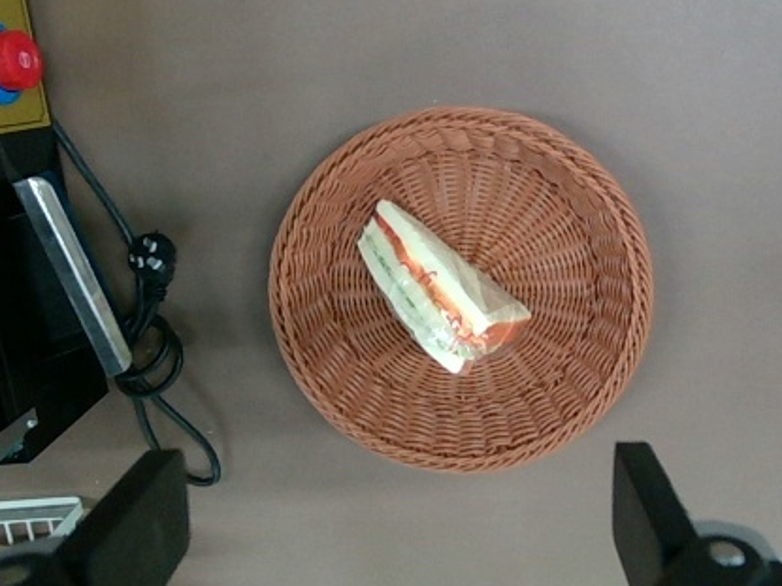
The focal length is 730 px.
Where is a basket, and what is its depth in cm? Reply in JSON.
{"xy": [564, 372], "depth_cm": 60.3}
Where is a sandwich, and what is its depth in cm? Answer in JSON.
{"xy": [436, 287], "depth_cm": 51.2}
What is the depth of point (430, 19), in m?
0.566
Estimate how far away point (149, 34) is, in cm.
56.6
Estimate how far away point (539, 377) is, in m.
0.608
